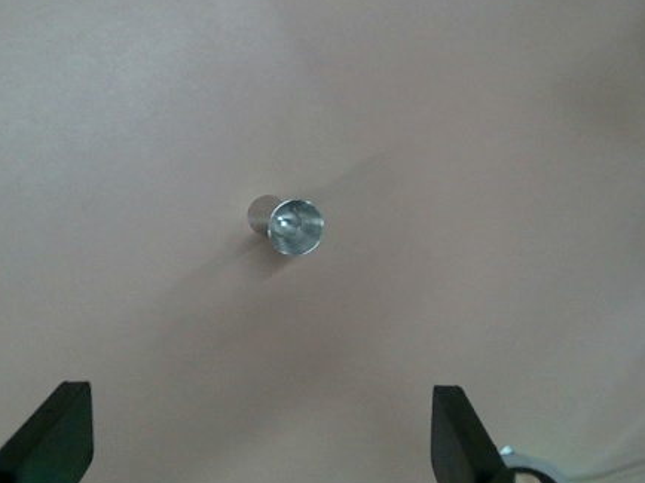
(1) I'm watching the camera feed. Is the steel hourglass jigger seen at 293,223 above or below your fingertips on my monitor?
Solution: Above.
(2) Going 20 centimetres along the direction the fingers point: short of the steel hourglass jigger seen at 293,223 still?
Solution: Yes.
